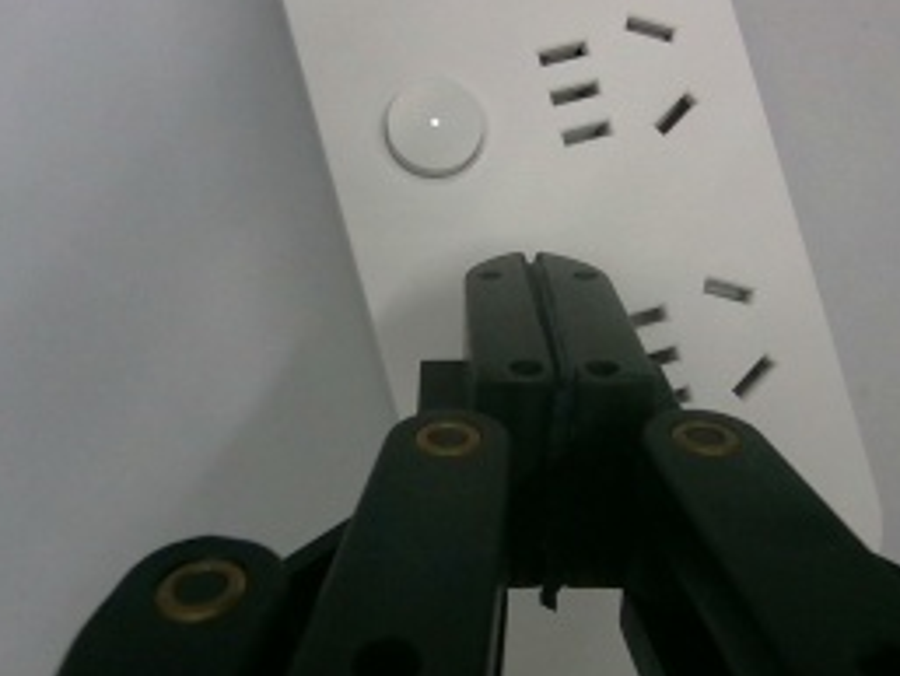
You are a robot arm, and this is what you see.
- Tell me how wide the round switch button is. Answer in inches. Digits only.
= 0.6
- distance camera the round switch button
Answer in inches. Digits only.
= 4.5
